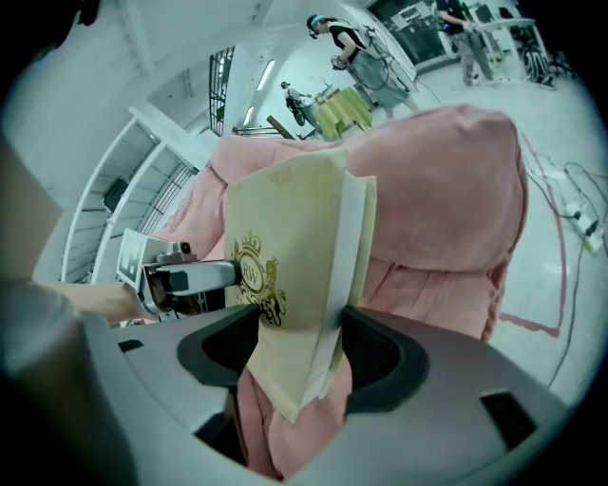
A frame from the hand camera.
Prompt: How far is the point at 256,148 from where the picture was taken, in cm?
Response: About 33.8 cm.

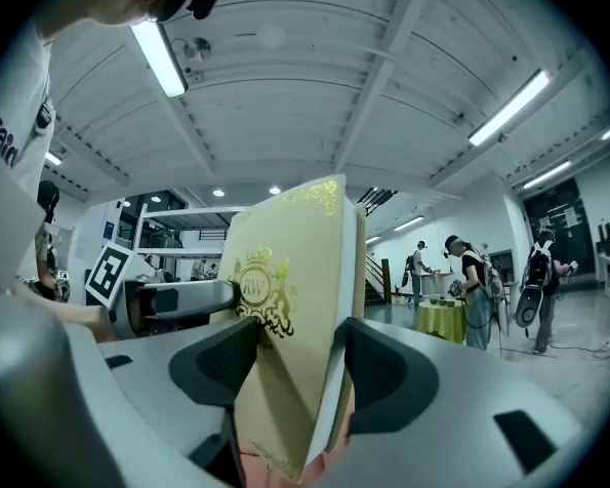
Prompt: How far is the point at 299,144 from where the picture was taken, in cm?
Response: About 190.1 cm.

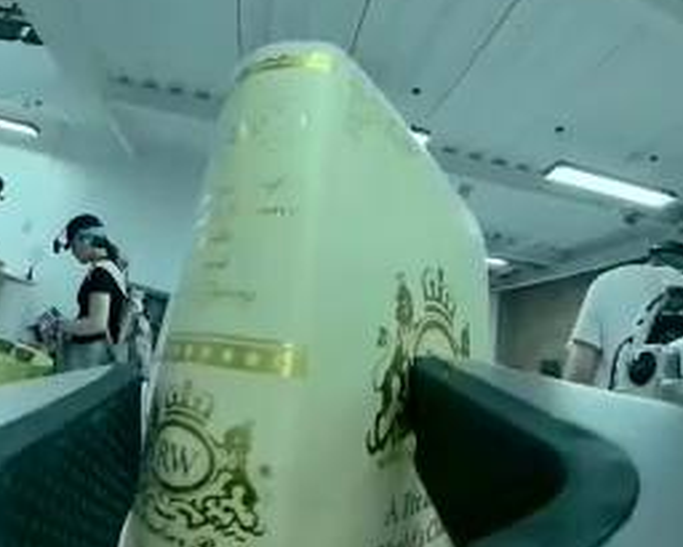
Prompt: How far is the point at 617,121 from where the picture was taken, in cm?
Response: About 255.2 cm.

